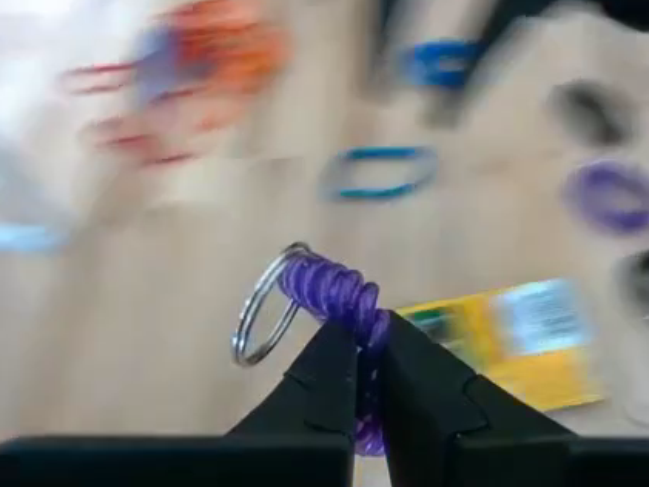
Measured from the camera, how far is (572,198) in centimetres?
33.2

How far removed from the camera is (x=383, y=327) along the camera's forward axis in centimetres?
9.7

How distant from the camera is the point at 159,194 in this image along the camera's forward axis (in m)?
0.349

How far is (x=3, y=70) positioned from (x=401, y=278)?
15.17 inches

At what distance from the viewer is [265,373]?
0.926 ft

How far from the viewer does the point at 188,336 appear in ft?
0.968

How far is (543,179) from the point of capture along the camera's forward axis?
1.118ft

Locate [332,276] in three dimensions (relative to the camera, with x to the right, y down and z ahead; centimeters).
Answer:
(0.2, 0.7, 11.3)

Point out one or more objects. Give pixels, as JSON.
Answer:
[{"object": "purple coiled ring", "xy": [339, 304]}]

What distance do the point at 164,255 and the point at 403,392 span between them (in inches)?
10.77

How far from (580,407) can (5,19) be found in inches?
22.22

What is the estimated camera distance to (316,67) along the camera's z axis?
40.8 centimetres

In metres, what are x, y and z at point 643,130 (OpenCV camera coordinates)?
(0.230, -0.082, 0.359)

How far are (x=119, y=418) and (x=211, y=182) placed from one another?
0.539 feet

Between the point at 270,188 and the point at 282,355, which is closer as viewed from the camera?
the point at 282,355

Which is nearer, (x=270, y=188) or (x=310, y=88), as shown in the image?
(x=270, y=188)

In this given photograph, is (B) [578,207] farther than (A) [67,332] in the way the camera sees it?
Yes

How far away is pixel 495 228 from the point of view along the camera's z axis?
1.061ft
